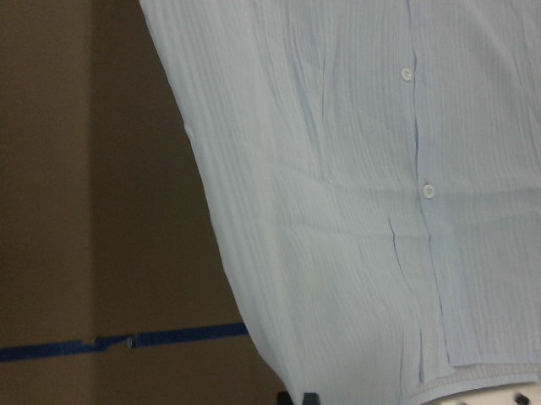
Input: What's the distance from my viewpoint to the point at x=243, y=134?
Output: approximately 22.9 cm
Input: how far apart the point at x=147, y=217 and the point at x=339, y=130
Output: approximately 16.0 cm
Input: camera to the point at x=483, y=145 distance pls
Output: approximately 34.7 cm
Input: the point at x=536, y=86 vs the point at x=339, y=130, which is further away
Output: the point at x=536, y=86
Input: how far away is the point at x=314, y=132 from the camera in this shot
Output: approximately 28.8 cm
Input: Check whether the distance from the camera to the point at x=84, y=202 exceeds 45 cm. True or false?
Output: false
